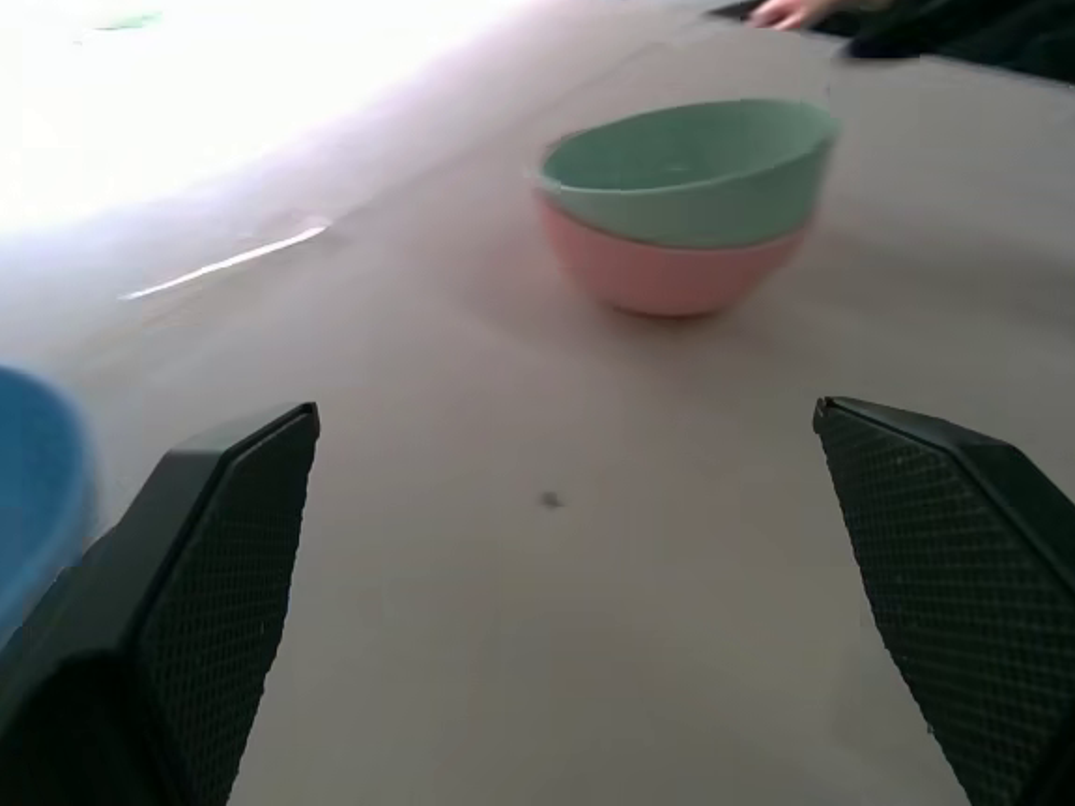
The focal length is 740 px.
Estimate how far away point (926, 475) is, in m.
0.078
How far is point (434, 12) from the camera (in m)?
0.732
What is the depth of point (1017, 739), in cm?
6.4
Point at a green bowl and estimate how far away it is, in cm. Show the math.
Position in the image: (698, 189)
Edge pixels: (539, 185), (824, 168)
Size in the image = √((824 − 539)² + (185 − 168)²) = 286 px
True size ≈ 11.3 cm
Distance = focal length × true size ÷ size in the image = 740 × 11.3 ÷ 286 = 29.2 cm
